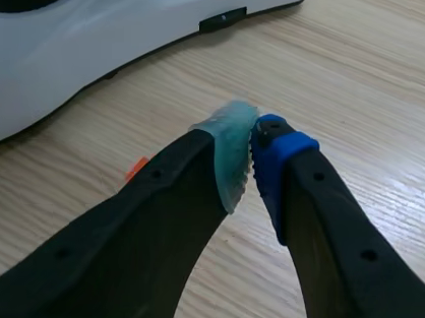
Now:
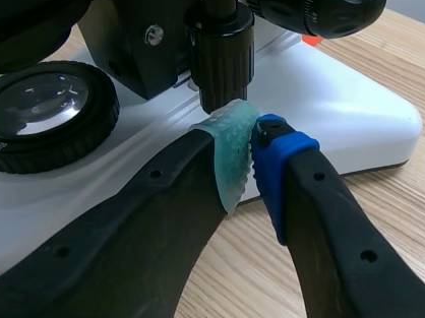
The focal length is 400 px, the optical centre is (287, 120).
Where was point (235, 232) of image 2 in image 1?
[181, 60]
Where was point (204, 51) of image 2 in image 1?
out of view
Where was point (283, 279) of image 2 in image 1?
[221, 84]
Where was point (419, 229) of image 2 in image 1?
[314, 44]
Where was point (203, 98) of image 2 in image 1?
out of view
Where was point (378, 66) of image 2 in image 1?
out of view
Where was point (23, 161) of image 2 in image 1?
[19, 0]
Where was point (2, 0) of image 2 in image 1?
out of view
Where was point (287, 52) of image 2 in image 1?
out of view
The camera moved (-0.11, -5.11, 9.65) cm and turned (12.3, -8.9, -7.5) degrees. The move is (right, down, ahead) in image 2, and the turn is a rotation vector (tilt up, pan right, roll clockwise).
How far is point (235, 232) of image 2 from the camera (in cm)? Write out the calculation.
Same point in image 1: (181, 60)
Lens distortion: small
Without the rotation = (181, 60) rotated by (-12.3, 8.9, 7.5) degrees = (249, 138)
Shift in y = 138 − 232 = -94 px
Pixels from centre = 138 − 120 = 18 px
Depth = (focal length × move down − pixels from centre × move ahead) / shift = (400 × (-5.11) − 18 × 9.65) / (-94) = (-2044 − 173.7) / (-94) = -2217.7 / (-94) = 23.6 cm
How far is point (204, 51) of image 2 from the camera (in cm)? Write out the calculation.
Same point in image 1: out of view, so can't triangulate
Depth by eye ≈ 15.2 cm
